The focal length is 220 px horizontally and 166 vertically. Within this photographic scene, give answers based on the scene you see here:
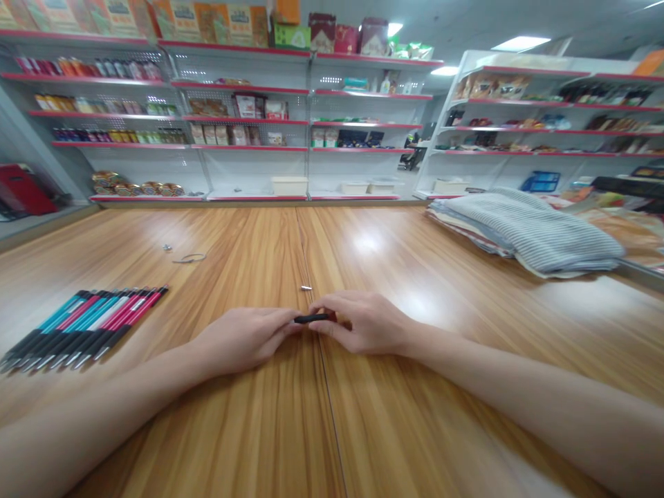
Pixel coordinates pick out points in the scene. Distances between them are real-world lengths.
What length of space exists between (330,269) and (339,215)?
0.326m

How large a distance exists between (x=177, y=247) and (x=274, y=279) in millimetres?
257

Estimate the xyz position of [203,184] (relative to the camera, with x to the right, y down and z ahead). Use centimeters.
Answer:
(-158.7, -106.1, 252.8)

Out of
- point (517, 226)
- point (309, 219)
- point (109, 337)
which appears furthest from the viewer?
point (309, 219)

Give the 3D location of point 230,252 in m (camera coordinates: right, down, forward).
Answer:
(-0.215, 0.010, 0.435)

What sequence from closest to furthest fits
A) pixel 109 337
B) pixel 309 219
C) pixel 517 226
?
pixel 109 337 < pixel 517 226 < pixel 309 219

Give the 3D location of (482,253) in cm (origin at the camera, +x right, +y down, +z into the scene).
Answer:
(33.2, 1.2, 51.0)

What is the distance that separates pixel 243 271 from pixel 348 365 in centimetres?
25.5

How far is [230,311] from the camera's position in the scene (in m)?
0.238

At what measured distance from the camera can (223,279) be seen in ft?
1.164

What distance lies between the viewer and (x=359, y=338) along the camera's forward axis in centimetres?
22.8

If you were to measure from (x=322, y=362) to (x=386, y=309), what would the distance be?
0.354ft

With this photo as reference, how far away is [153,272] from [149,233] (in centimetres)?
20.9

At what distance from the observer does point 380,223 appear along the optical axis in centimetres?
64.4

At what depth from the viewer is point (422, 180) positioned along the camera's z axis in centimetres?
306.1

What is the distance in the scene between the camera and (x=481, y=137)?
2664mm

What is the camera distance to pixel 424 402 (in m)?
0.216

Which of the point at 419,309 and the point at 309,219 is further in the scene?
the point at 309,219

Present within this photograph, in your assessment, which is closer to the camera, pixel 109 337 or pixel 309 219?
pixel 109 337

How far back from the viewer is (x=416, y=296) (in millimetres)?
356

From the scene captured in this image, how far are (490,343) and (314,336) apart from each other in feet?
0.736

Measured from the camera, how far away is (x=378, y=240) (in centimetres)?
54.0

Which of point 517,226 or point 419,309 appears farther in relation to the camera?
point 517,226
